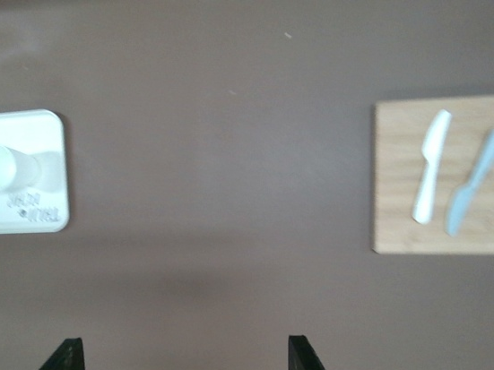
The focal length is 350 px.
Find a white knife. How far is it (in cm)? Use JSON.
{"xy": [433, 143], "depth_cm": 53.0}
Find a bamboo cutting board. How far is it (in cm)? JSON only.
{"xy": [403, 121], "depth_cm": 53.5}
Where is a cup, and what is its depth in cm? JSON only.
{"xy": [3, 169], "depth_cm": 57.9}
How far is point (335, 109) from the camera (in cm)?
56.0
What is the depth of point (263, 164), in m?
0.58
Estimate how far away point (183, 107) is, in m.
0.59
